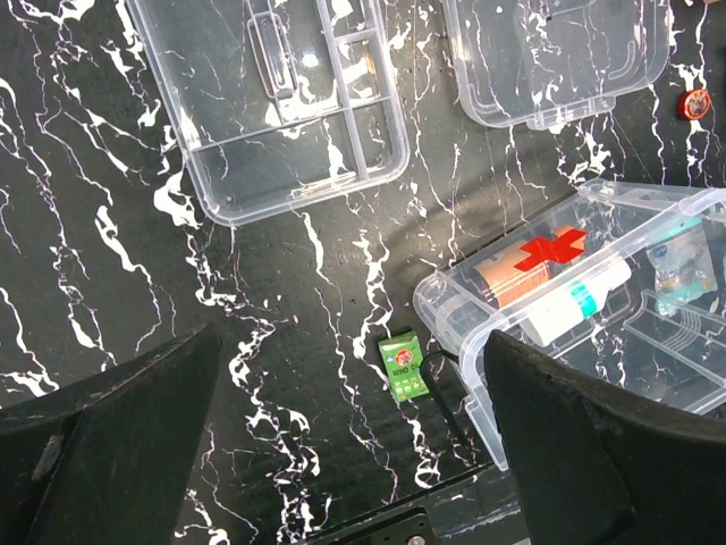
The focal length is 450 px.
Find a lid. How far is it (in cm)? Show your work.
Location: (280, 99)
Edges: (170, 117), (387, 53)
Span in pixels = √((387 - 170)² + (117 - 53)²) = 226 px
Physical span ≈ 16.5 cm
Distance from the camera = focal length · physical span / span in pixels = 450 · 16.5 / 226 = 32.9 cm
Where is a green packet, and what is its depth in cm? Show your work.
Location: (402, 357)
Edges: (396, 336), (413, 396)
Span in pixels = √((413 - 396)² + (396 - 336)²) = 62 px
Physical span ≈ 5.8 cm
Distance from the camera = focal length · physical span / span in pixels = 450 · 5.8 / 62 = 42.1 cm
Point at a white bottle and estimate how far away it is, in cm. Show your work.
Location: (571, 303)
Edges: (525, 333), (627, 266)
Span in pixels = √((627 - 525)² + (333 - 266)²) = 122 px
Physical span ≈ 10.5 cm
Distance from the camera = focal length · physical span / span in pixels = 450 · 10.5 / 122 = 38.7 cm
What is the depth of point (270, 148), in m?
0.334
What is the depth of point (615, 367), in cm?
46.1
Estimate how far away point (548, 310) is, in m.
0.375
